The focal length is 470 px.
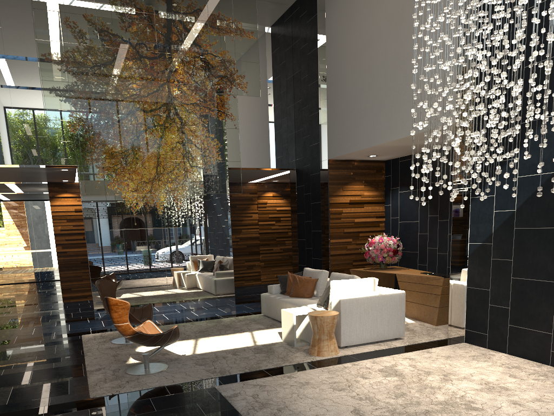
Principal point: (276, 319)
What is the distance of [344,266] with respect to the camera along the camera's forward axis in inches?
366

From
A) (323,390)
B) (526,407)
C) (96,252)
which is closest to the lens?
(526,407)

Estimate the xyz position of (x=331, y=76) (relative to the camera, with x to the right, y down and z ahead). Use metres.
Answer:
(0.98, -4.35, 8.33)

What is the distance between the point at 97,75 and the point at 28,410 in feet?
18.5

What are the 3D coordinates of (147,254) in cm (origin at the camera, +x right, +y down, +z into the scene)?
(-251, -127, 905)

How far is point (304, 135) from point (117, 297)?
4.94 metres

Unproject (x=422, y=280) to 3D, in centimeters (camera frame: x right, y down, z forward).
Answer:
(233, -64, 746)

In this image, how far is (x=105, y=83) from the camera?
746 centimetres

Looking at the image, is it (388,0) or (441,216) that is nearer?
(388,0)

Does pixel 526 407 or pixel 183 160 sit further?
pixel 183 160

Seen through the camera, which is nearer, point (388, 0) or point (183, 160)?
point (388, 0)

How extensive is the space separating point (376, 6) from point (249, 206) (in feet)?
20.9

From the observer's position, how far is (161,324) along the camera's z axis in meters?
8.16

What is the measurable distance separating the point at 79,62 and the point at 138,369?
5121 millimetres

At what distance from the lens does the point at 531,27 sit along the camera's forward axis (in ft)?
15.9

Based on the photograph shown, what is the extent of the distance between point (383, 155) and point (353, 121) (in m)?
1.01

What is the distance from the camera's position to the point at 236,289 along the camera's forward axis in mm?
12426

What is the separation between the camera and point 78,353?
6.39 m

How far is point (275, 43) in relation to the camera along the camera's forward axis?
9371 mm

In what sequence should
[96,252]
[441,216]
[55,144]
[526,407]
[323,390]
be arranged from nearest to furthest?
[526,407] < [323,390] < [55,144] < [441,216] < [96,252]

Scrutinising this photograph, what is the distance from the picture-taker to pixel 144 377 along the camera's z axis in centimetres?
522

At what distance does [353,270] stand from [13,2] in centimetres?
721

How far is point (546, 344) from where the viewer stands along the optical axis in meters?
5.08
